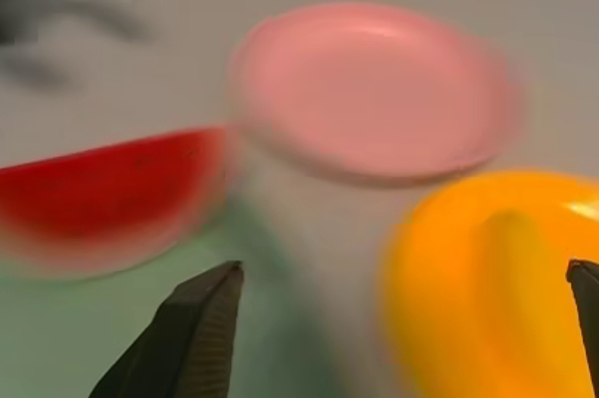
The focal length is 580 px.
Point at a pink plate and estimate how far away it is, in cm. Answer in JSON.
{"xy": [371, 89], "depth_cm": 39.2}
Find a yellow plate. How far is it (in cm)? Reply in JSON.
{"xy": [481, 316], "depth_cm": 28.4}
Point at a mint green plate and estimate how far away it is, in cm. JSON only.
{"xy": [3, 353], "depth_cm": 24.7}
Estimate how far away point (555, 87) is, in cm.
41.9
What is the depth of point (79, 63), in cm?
37.8
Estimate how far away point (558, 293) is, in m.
0.294
